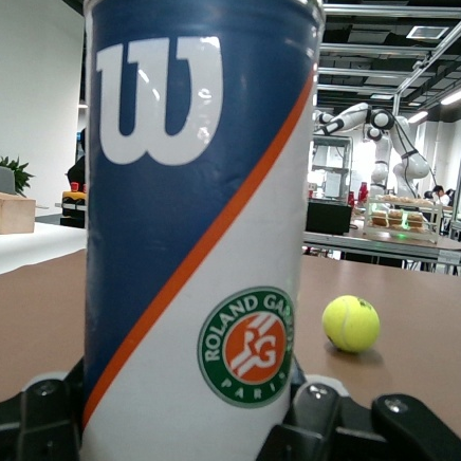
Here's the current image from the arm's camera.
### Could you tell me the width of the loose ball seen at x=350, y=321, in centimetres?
7

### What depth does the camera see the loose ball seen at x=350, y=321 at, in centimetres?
48

